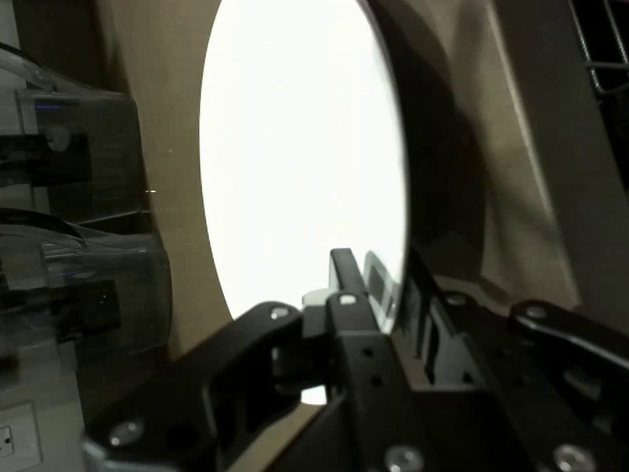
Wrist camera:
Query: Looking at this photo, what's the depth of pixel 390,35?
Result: 184 millimeters
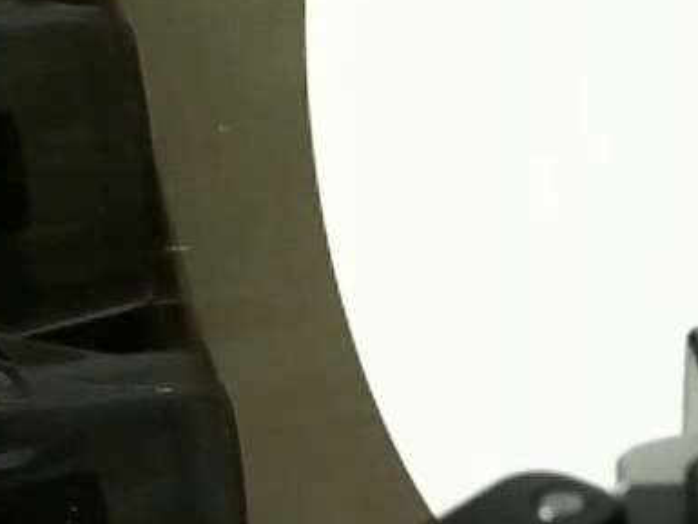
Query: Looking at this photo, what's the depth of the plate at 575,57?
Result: 242 millimeters
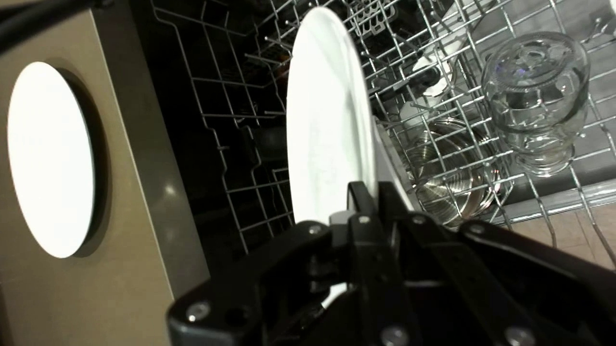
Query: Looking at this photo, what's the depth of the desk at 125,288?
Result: 330 millimeters
